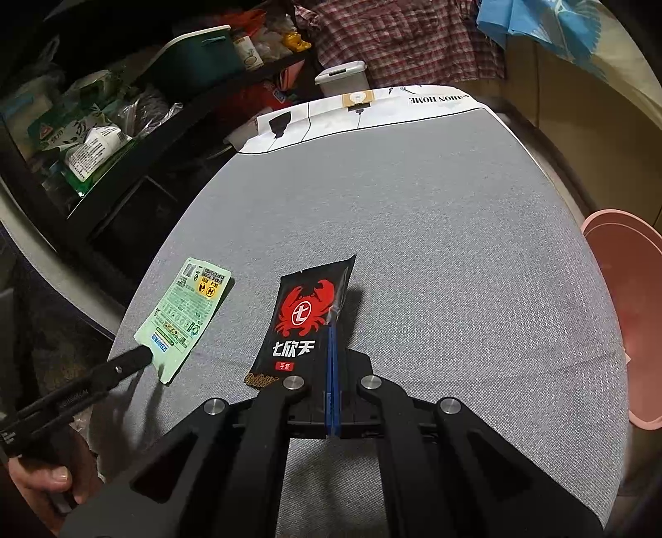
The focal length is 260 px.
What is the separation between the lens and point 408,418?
0.201ft

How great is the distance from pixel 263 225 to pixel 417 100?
326mm

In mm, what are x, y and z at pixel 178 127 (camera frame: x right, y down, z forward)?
(-250, -236, 311)

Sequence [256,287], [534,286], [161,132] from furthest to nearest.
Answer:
[161,132]
[256,287]
[534,286]

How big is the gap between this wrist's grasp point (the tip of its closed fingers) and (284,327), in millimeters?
37

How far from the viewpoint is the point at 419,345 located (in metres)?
0.135

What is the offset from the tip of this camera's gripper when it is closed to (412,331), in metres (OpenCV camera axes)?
(0.047, -0.001, 0.013)

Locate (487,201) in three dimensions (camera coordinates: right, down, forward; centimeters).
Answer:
(12.9, -5.8, 17.6)

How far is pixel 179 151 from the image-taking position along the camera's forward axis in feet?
1.560

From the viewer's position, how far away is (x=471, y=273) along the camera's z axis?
0.148 metres

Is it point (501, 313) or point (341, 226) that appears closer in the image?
point (501, 313)

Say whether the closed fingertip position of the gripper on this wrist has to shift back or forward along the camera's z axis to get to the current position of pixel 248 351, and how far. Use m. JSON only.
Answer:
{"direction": "forward", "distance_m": 0.043}

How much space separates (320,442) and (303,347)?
0.186 ft

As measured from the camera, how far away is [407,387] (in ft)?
0.404

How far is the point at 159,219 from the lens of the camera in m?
0.428

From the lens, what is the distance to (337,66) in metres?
0.834

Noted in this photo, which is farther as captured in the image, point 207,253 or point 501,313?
point 207,253

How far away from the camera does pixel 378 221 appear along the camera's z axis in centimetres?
20.7

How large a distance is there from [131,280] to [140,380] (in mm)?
140

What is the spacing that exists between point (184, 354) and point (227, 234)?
14.3 cm

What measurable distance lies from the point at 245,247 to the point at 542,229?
26.5cm

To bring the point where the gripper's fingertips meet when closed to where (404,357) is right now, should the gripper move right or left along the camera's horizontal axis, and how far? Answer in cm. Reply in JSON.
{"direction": "right", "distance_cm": 4.0}

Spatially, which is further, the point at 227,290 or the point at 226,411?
the point at 227,290

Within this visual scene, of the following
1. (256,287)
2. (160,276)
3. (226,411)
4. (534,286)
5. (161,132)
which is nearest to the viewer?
(226,411)

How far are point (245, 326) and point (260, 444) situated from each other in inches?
5.63

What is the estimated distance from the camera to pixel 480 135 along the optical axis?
9.01 inches

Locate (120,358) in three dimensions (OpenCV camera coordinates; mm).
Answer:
(-164, 68, 138)
